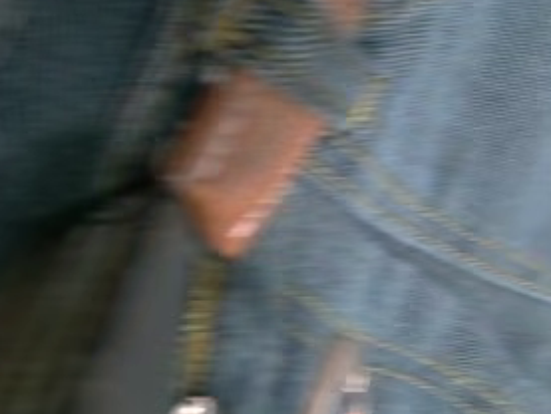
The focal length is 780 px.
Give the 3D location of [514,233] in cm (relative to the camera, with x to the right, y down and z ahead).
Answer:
(6.4, 0.7, 20.5)

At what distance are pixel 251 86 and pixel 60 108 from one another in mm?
26

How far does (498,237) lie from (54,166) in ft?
0.436

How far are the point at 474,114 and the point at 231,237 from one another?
9.3 cm

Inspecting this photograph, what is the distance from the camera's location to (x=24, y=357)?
0.221 feet

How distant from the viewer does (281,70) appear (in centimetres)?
10.8

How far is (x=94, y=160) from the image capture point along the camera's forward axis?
10.1cm

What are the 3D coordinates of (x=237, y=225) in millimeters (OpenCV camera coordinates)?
(-5, 2, 109)

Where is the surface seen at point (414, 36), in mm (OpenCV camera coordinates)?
(28, -34, 151)

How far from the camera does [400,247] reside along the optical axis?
0.167 m

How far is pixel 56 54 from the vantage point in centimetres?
9.4

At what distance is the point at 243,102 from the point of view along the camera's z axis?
0.351ft

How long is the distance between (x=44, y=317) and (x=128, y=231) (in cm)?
1.2

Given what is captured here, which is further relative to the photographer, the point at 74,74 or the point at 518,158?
the point at 518,158

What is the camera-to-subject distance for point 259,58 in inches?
4.22

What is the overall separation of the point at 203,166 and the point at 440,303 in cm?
9.8

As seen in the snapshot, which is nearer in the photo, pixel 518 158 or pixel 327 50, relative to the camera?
pixel 327 50

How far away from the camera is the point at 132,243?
0.077 metres

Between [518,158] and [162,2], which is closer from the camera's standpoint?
[162,2]

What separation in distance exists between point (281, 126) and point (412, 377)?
0.313 feet

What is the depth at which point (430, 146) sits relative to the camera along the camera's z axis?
168mm
